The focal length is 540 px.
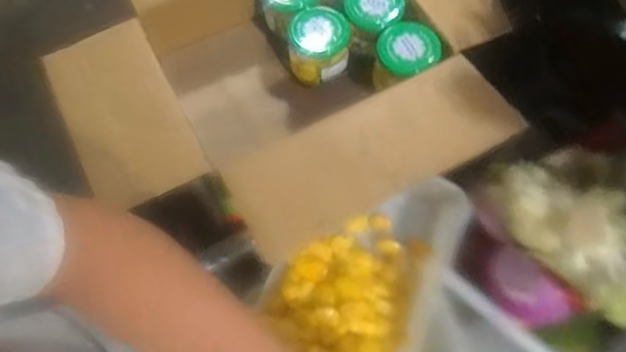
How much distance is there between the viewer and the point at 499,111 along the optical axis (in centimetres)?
55.3

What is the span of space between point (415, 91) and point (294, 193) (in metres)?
0.172

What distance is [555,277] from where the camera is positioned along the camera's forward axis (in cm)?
62.5

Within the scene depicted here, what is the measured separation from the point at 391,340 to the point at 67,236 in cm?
37.8

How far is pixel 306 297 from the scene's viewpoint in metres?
0.625

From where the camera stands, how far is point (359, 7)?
63.0 cm

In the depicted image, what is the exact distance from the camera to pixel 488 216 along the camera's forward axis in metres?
0.695

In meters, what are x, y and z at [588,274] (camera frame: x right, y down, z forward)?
(0.289, 0.101, 0.580)

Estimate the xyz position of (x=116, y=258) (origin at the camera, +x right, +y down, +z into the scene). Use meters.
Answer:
(-0.137, 0.057, 0.377)

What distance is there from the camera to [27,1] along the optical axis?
202.0 centimetres

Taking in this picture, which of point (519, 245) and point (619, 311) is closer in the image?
point (619, 311)

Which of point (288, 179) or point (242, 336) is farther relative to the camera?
point (288, 179)

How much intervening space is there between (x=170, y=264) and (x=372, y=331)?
0.993 ft

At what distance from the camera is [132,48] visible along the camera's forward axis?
59.4cm

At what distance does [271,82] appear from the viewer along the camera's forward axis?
0.679 meters

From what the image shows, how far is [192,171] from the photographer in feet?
1.764

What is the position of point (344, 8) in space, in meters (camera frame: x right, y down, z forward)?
(0.038, -0.202, 0.634)

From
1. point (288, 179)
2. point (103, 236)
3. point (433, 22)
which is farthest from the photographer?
point (433, 22)

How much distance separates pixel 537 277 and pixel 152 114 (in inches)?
18.45

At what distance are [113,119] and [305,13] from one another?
0.832ft

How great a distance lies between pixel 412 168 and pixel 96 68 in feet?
1.205

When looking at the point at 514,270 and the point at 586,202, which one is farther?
the point at 514,270

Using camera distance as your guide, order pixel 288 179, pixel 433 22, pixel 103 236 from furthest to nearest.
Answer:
pixel 433 22 → pixel 288 179 → pixel 103 236
